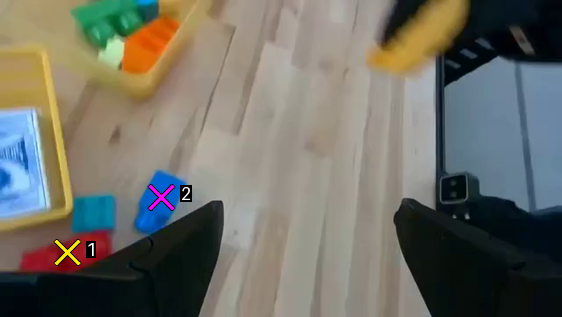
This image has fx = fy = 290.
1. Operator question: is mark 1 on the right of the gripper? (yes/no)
No.
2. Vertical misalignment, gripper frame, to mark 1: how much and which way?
0.097 m down.
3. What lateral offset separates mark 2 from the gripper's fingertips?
Roughly 0.128 m left for mark 2.
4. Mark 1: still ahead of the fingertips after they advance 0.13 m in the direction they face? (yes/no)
No.
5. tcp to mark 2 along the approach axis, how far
Still 0.149 m.
